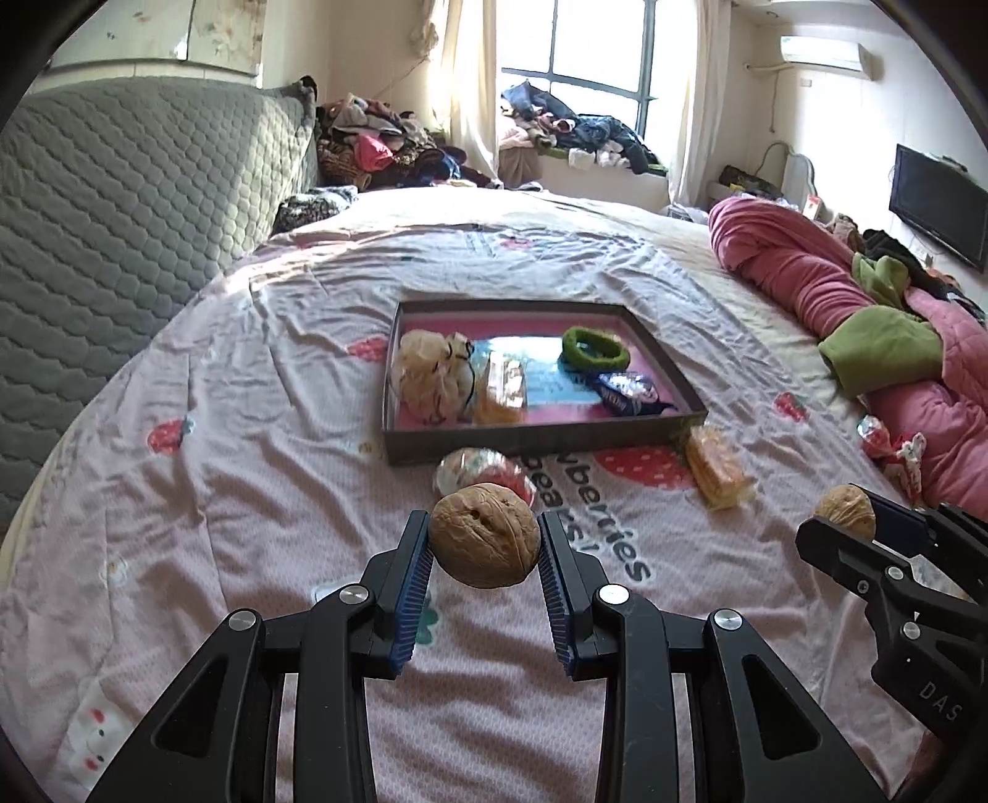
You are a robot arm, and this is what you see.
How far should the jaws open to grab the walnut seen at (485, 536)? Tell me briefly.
It's about 3.1 cm across.
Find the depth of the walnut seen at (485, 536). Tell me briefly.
Roughly 10.1 cm from the viewpoint.
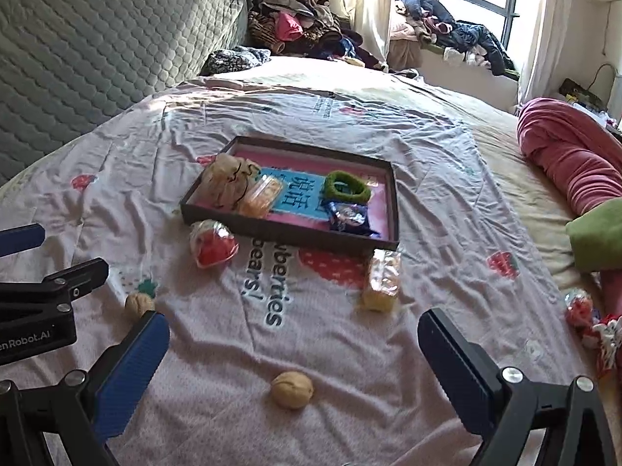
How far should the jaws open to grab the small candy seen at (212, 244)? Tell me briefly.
It's about 5.4 cm across.
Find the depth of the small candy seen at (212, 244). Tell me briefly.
Roughly 33.5 cm from the viewpoint.
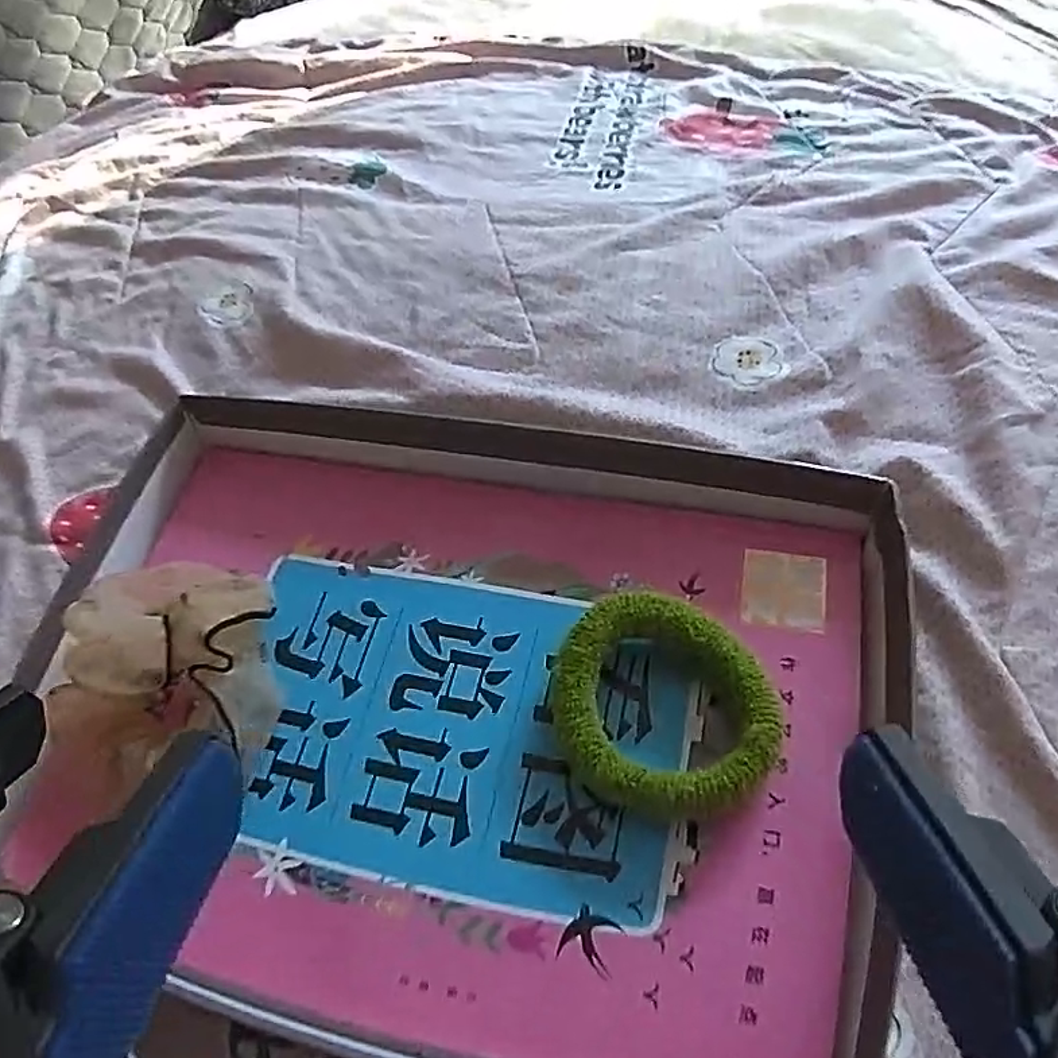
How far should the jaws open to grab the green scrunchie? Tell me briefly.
It's about 7.9 cm across.
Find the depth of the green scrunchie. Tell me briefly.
Roughly 27.6 cm from the viewpoint.
